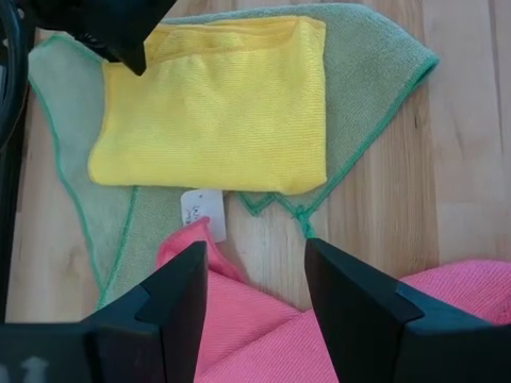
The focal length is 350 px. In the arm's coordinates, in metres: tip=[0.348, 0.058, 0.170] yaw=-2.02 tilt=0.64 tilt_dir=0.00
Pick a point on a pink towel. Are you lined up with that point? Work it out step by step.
Pink towel: at (246, 343)
Where the gripper would land, going straight down: (304, 265)
Offset right in the picture: about -0.050 m
Offset up in the picture: about -0.062 m
Picture right, in the arm's axes = (cos(yaw), sin(yaw)) = (cos(-2.02), sin(-2.02)) = (-0.434, -0.901)
Picture up, in the arm's axes = (-sin(yaw), cos(yaw)) = (0.901, -0.434)
Move = offset right * picture right + offset up * picture up = -0.050 * (-0.434, -0.901) + (-0.062) * (0.901, -0.434) = (-0.034, 0.072) m
New position = tip + move = (0.348, 0.058) + (-0.034, 0.072) = (0.314, 0.130) m
Distance to move = sqrt((-0.034)^2 + 0.072^2) = 0.080 m
Lined up (within 0.02 m)? 0.080 >= 0.02, so no
